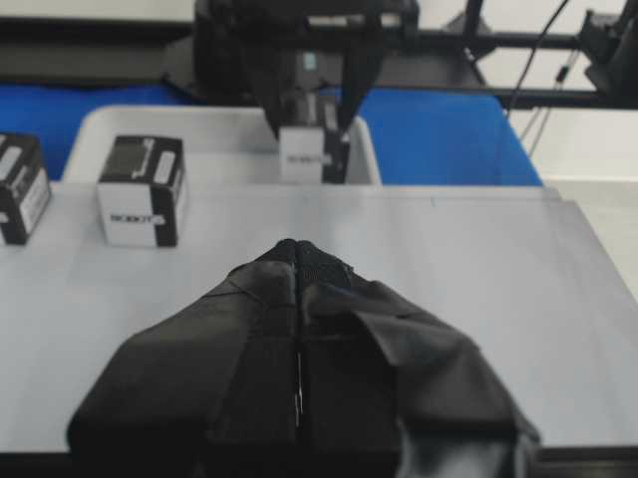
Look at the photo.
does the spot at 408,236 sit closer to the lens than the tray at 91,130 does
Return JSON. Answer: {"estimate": true}
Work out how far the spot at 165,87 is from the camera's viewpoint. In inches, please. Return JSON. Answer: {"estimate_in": 28.4}
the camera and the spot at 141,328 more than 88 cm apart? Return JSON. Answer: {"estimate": false}
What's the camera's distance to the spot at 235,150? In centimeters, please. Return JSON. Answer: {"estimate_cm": 64.5}
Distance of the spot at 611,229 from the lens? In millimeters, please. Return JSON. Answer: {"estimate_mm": 1886}
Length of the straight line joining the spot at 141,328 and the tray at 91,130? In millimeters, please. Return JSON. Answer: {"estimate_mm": 288}
